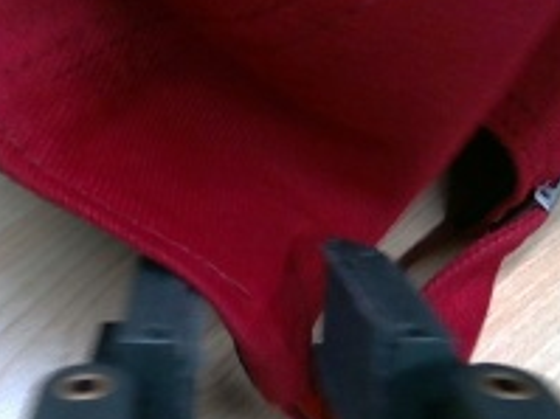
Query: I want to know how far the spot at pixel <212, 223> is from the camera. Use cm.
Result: About 9.6cm.
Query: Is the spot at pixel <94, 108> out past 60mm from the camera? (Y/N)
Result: Y
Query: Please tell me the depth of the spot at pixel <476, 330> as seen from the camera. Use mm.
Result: The depth is 135mm.
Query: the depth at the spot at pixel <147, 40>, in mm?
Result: 90mm, roughly.
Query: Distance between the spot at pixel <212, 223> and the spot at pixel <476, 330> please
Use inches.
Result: 2.7in or so.
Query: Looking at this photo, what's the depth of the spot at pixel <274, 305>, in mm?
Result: 97mm or so.
